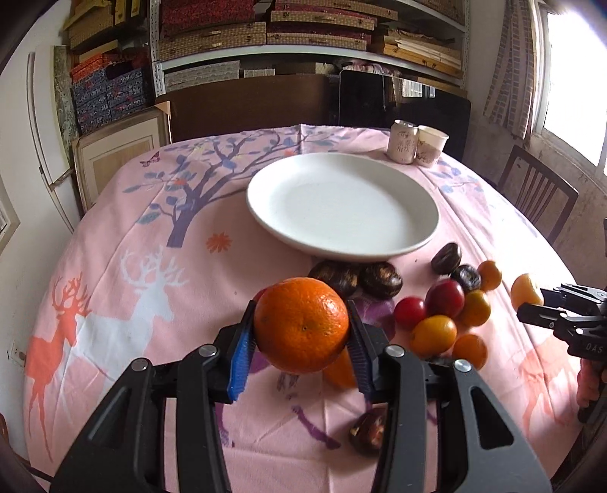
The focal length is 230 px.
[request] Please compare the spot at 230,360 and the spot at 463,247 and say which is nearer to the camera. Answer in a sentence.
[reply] Depth-wise, of the spot at 230,360 and the spot at 463,247, the nearer is the spot at 230,360.
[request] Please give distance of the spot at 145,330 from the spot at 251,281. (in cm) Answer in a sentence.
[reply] Going straight from the spot at 145,330 to the spot at 251,281 covers 11.9 centimetres.
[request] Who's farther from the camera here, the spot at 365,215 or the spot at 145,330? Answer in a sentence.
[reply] When the spot at 365,215 and the spot at 145,330 are compared by camera distance, the farther is the spot at 365,215.
